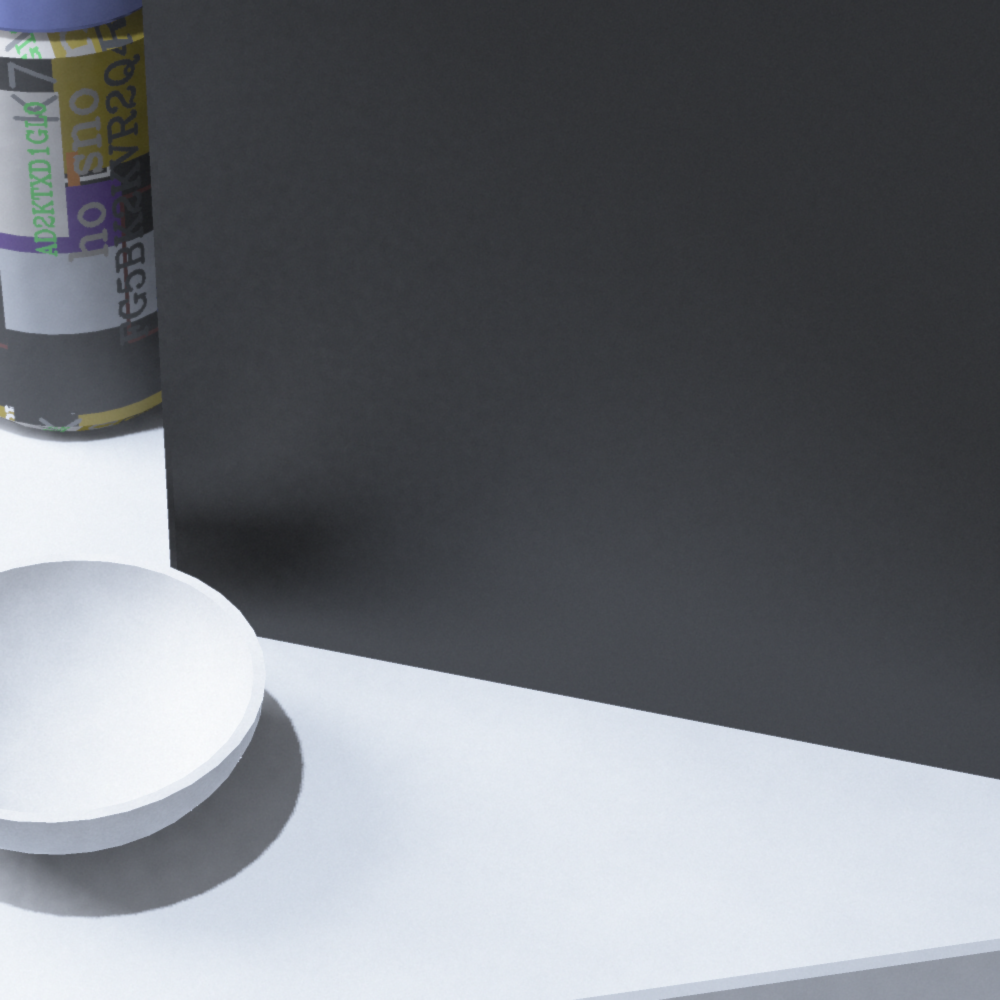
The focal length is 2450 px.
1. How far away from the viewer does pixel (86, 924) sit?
22.9 inches
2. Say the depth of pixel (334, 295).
23.3 inches
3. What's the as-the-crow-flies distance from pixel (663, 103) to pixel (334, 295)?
3.9 inches
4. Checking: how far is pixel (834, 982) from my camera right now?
23.0 inches
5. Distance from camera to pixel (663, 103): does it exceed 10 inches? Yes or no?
yes
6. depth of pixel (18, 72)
25.7 inches
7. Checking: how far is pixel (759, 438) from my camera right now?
23.1 inches
